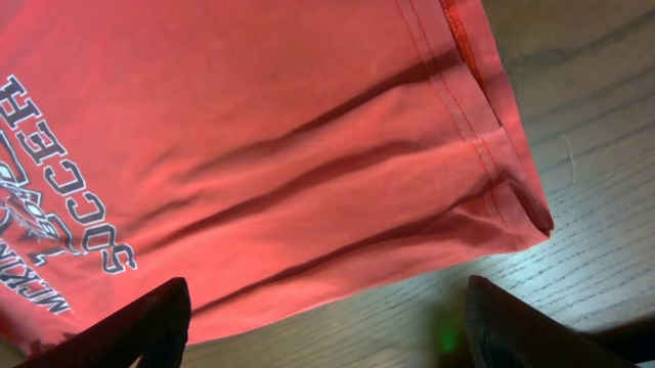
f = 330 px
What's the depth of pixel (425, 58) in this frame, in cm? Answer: 18.6 cm from the camera.
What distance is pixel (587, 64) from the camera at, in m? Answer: Its depth is about 0.166 m.
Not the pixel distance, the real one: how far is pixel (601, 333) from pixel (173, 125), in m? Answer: I'd say 0.330 m.
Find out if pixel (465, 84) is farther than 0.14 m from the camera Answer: Yes
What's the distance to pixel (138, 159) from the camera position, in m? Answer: Estimated at 0.274 m.
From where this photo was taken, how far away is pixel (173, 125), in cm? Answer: I'd estimate 25.1 cm.
